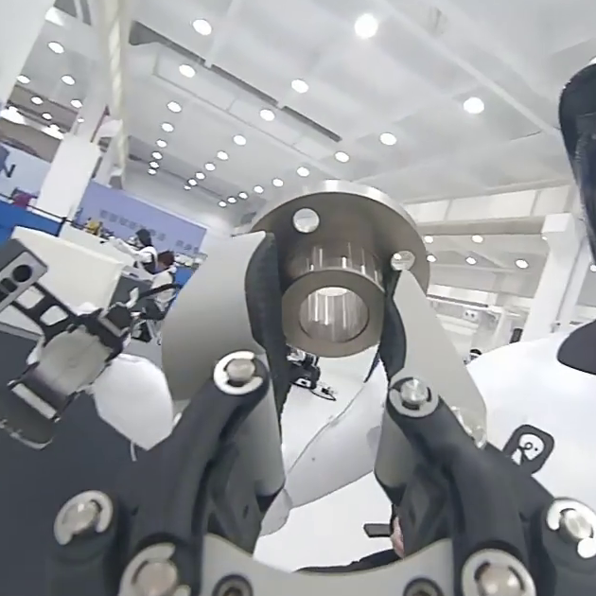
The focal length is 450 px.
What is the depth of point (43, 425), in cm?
35.9
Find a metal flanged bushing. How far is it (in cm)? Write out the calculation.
Location: (340, 236)
Endpoints: (322, 183), (371, 346)
Apparent size = sqrt((371 - 322)^2 + (346 - 183)^2) = 170 px
Physical size: about 5.0 cm
Depth = focal length * physical size / apparent size = 450 * 5.0 / 170 = 13.2 cm
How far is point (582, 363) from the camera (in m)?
0.35
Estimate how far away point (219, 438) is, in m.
0.08
